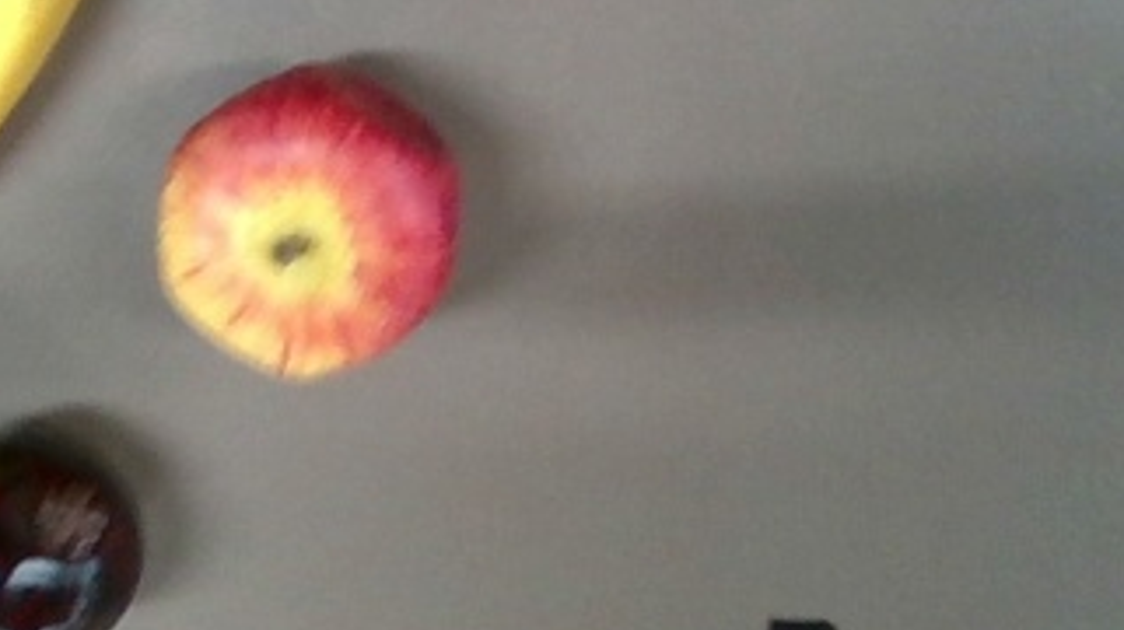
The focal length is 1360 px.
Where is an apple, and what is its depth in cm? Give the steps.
Location: (309, 218)
Opposite edges: (200, 333), (418, 115)
Apparent size = sqrt((418 - 200)^2 + (333 - 115)^2) = 308 px
Real size ≈ 6.9 cm
Distance = focal length * real size / apparent size = 1360 * 6.9 / 308 = 30.5 cm
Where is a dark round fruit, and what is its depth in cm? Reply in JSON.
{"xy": [22, 551], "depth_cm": 33.2}
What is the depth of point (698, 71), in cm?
34.9
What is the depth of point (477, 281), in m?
0.363
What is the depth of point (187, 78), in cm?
35.6
